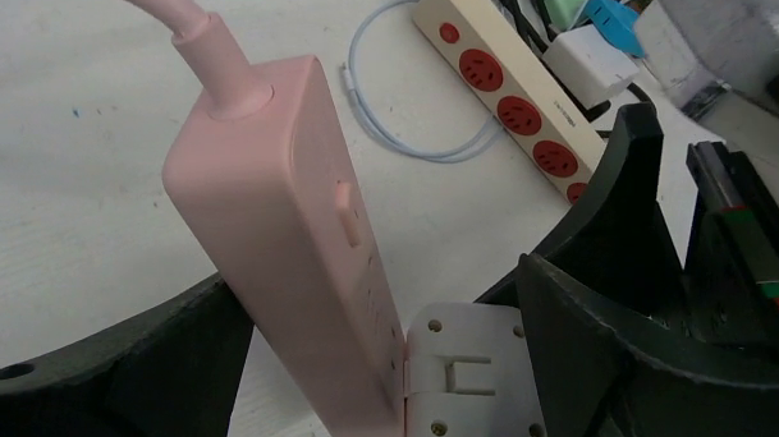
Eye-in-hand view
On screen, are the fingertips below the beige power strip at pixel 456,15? Yes.
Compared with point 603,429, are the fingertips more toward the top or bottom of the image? Top.
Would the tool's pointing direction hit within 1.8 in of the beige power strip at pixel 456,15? No.
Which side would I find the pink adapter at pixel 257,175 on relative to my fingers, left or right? Left.
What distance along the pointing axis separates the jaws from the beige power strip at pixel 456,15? 9.0 in.
